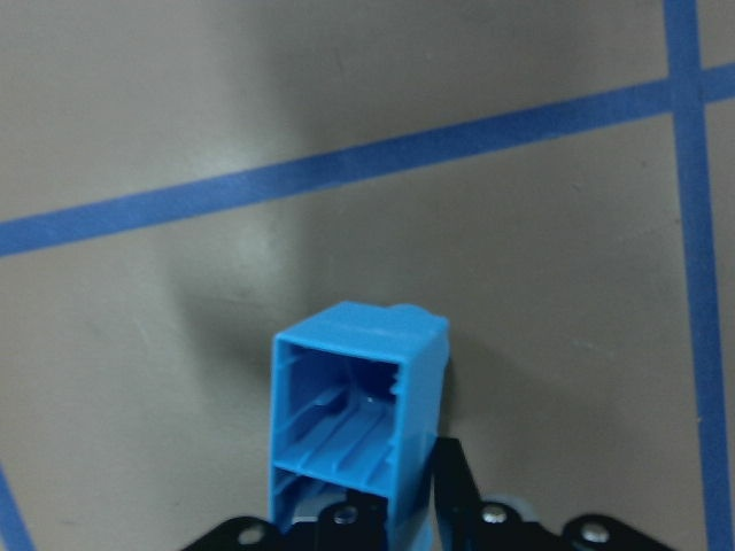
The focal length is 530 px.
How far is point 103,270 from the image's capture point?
16.0 cm

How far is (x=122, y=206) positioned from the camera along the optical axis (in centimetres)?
15.6

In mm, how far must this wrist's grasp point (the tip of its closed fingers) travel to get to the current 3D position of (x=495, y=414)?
35

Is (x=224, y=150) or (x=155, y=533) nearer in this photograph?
(x=224, y=150)

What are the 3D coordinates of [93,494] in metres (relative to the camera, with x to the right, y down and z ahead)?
(-0.091, 0.071, 0.175)

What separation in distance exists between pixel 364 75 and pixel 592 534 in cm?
12.7

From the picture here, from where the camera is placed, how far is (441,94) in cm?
15.4

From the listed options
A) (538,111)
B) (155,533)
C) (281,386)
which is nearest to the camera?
(281,386)

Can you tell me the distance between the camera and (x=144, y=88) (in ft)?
0.493

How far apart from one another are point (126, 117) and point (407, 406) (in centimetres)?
11.2

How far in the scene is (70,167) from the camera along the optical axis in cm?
15.4

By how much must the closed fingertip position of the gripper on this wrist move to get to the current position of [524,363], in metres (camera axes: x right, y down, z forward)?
(0.037, -0.030, 0.012)

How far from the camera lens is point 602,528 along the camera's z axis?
4.12 inches

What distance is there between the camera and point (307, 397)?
0.471 feet

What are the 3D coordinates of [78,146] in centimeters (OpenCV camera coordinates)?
(-8.4, -3.8, 15.2)

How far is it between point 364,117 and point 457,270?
0.054 metres

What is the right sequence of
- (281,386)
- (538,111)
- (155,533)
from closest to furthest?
(281,386) < (538,111) < (155,533)

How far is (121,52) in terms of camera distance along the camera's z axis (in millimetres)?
148

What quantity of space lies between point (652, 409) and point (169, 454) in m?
0.161

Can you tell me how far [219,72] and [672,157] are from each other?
5.36 inches

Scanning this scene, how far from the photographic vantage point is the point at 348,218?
16.0 cm

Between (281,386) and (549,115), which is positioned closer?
(281,386)

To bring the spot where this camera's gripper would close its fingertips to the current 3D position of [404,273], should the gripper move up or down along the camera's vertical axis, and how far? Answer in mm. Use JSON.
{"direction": "up", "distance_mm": 59}

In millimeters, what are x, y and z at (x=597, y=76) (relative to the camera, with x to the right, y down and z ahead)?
(66, -59, 155)

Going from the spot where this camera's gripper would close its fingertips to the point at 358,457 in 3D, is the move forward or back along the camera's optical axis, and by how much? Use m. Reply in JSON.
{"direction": "back", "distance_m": 0.027}

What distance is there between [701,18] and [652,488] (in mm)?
151
